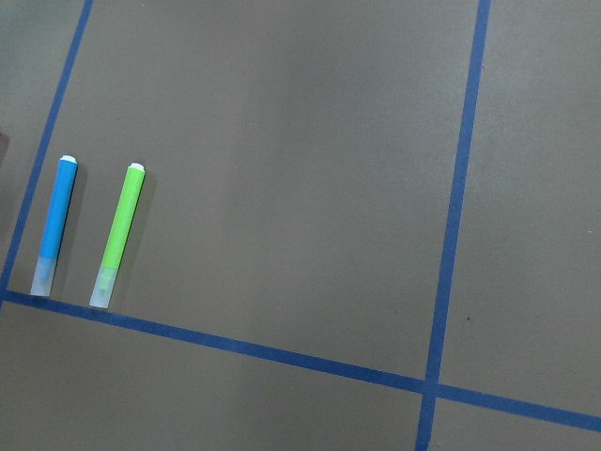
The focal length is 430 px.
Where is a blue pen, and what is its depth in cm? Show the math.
Location: (68, 164)
Edges: (39, 295), (69, 156)
Apparent size = sqrt((69 - 39)**2 + (295 - 156)**2) = 142 px
Real size ~ 13.2 cm
Depth = focal length * real size / apparent size = 430 * 13.2 / 142 = 40.0 cm
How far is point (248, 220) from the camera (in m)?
0.383
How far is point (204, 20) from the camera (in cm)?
43.6
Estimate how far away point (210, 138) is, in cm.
40.6
